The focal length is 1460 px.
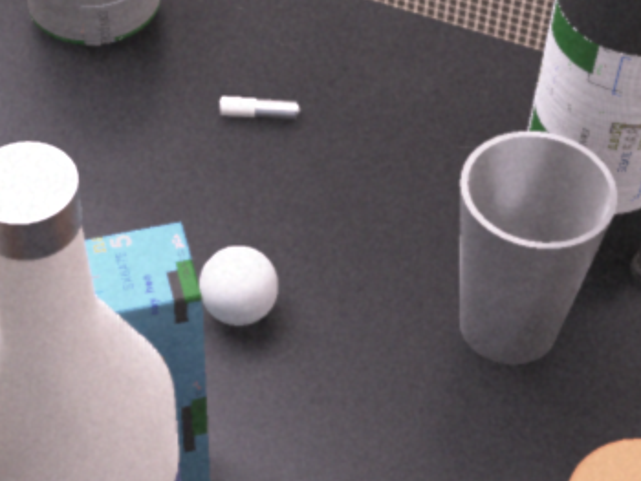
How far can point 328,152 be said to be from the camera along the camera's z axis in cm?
82.8

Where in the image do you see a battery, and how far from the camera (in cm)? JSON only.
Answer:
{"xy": [259, 108], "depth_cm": 83.6}

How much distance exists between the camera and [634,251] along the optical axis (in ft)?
2.59

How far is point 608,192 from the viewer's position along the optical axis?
676 mm

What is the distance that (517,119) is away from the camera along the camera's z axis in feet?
2.79

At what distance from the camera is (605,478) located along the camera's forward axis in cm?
57.0

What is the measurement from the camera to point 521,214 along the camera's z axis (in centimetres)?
73.1

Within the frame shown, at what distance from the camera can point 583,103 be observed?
2.303 ft

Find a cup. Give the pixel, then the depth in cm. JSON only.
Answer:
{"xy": [530, 205], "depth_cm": 72.6}

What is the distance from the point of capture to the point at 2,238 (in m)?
0.41
